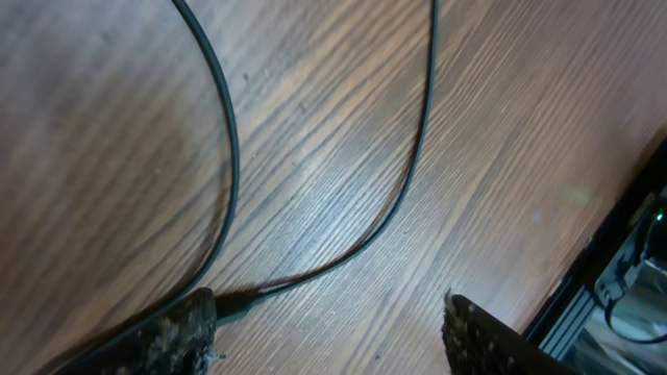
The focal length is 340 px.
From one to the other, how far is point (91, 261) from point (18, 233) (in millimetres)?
30

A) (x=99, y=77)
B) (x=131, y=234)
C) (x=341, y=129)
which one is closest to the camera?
(x=99, y=77)

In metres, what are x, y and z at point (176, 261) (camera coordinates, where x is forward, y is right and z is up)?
(0.179, -0.084, -0.039)

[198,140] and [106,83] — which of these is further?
[198,140]

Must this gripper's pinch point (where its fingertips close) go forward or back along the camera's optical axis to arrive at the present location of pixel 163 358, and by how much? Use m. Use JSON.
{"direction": "back", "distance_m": 0.025}

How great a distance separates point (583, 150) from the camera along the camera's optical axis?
0.320 meters

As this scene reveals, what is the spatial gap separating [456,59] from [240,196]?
165 millimetres

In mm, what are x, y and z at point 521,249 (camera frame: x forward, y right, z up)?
(319, 177, -58)

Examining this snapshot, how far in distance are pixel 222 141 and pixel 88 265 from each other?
8.7cm

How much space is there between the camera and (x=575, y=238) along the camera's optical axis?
35.8 cm

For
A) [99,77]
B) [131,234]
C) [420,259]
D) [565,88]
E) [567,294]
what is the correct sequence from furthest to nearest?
[567,294] → [565,88] → [420,259] → [131,234] → [99,77]

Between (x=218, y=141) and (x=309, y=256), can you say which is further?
(x=309, y=256)

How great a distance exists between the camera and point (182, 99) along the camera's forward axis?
0.523 feet

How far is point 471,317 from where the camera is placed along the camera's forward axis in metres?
0.081

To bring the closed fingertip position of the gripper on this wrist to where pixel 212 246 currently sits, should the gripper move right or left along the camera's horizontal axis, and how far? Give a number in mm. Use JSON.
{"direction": "left", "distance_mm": 66}

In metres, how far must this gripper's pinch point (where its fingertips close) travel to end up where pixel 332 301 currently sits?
0.147

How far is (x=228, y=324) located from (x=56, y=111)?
0.141 m

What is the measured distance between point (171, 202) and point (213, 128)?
1.69 inches

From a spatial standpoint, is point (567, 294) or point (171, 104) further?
point (567, 294)

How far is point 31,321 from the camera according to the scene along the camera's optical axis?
0.516ft

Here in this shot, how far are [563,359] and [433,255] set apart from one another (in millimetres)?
252

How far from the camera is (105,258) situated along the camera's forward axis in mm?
164

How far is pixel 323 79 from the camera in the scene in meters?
0.187

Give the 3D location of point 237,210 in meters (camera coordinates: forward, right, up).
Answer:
(0.186, -0.054, -0.013)

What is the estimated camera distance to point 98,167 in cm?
15.2

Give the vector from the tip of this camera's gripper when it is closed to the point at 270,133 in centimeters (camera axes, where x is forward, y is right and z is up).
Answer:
(8.8, -3.4, 6.3)

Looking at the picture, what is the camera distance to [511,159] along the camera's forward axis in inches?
10.89
